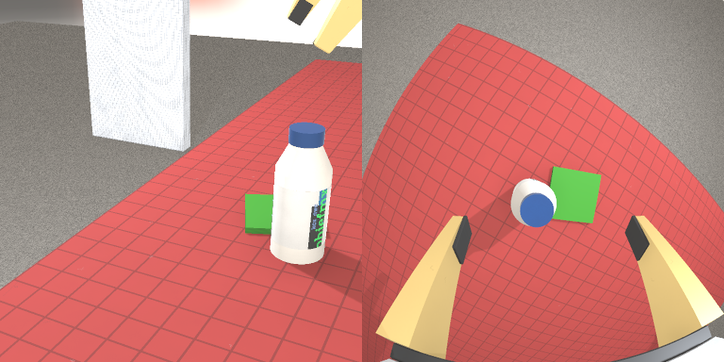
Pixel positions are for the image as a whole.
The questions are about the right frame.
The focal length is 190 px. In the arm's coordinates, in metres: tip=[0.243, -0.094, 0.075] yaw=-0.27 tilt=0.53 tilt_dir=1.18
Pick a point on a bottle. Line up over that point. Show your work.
Bottle: at (533, 203)
Going straight down, the gripper lands at: (536, 202)
Offset right in the image ≈ -0.004 m
Offset up in the image ≈ -0.001 m
Image right, in the arm's axes = (cos(yaw), sin(yaw)) = (cos(-0.27), sin(-0.27)) = (0.964, -0.267)
Image up, in the arm's axes = (-sin(yaw), cos(yaw)) = (0.267, 0.964)
Move = offset right × image right + offset up × image up = -0.004 × (0.964, -0.267) + (-0.001) × (0.267, 0.964) = (-0.004, 0.000) m
Target = tip + move = (0.243, -0.094) + (-0.004, 0.000) = (0.239, -0.094) m
Distance to move = √((-0.004)² + 0.000²) = 0.004 m
Lined up already (within 0.02 m)? 0.004 < 0.02, so yes
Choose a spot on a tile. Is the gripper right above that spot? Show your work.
Tile: at (575, 194)
Going straight down, the gripper lands at: (536, 202)
Offset right in the image ≈ 0.068 m
Offset up in the image ≈ -0.006 m, after correcting for the viewing angle (in raw pixels, the point is above the landing spot)
Image right, in the arm's axes = (cos(yaw), sin(yaw)) = (cos(-0.27), sin(-0.27)) = (0.964, -0.267)
Image up, in the arm's axes = (-sin(yaw), cos(yaw)) = (0.267, 0.964)
Move = offset right × image right + offset up × image up = 0.068 × (0.964, -0.267) + (-0.006) × (0.267, 0.964) = (0.064, -0.024) m
Target = tip + move = (0.243, -0.094) + (0.064, -0.024) = (0.307, -0.118) m
Distance to move = √(0.064² + (-0.024)²) = 0.068 m
Lined up (within 0.02 m)? 0.068 ≥ 0.02, so no
